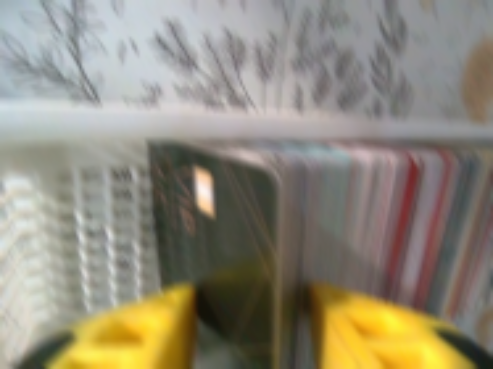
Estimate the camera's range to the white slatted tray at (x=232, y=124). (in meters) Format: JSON {"estimate_m": 0.098}
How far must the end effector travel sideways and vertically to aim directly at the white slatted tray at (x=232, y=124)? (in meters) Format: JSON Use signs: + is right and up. {"right_m": -0.006, "up_m": 0.048}
